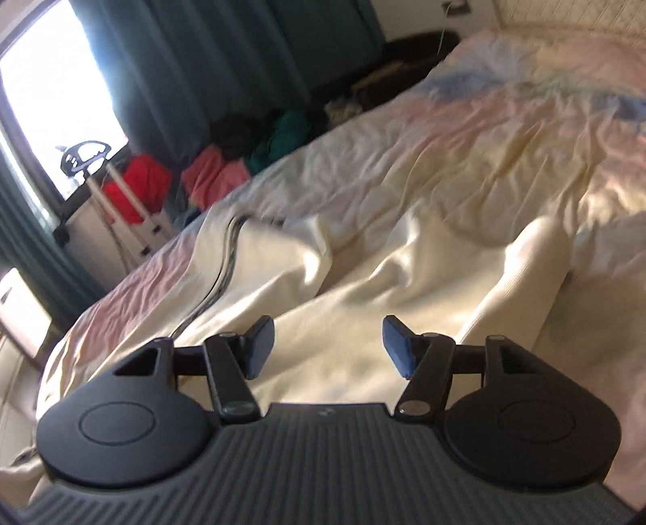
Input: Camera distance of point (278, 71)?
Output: 147.3 cm or so.
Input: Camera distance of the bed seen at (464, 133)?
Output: 48.1 cm or so.
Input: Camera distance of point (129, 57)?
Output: 105.3 cm or so.
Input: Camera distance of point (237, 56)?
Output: 134.9 cm or so.
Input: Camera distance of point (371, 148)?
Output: 58.2 cm or so.
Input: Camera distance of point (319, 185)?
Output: 55.4 cm or so.
